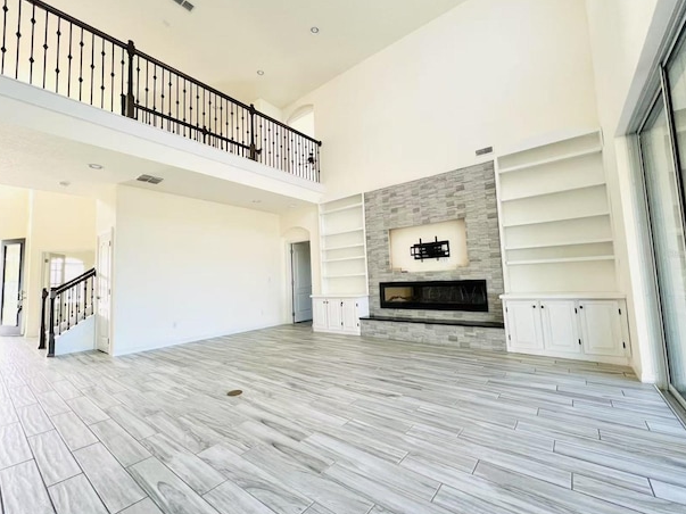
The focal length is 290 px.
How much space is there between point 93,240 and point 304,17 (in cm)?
798

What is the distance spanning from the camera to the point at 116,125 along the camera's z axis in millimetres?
3807

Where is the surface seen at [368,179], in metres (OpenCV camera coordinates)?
(0.57, -1.75, 6.43)

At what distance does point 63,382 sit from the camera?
3.71m

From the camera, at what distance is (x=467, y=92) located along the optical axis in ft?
17.0

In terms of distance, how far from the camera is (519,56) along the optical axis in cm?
465

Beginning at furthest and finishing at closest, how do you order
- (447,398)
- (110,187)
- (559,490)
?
(110,187) > (447,398) > (559,490)

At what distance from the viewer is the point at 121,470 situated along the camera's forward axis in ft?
6.16

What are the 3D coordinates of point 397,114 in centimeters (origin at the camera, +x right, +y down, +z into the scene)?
(116, -302, 603)

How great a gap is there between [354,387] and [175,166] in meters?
4.10

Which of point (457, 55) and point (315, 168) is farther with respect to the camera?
point (315, 168)

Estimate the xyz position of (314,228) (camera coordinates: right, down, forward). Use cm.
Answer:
(-71, -74, 730)

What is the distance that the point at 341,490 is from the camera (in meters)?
1.60

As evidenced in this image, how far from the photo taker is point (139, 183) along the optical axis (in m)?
5.22

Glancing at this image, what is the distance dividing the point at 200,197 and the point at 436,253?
5.01m

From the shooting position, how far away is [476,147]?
5026 millimetres

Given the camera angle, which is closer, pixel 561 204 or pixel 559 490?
pixel 559 490

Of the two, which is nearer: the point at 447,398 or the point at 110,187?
the point at 447,398

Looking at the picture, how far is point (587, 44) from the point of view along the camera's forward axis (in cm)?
407

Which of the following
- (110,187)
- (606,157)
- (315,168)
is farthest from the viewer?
(315,168)

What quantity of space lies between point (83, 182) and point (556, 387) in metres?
7.36

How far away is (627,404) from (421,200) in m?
4.02

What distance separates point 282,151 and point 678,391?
7678mm
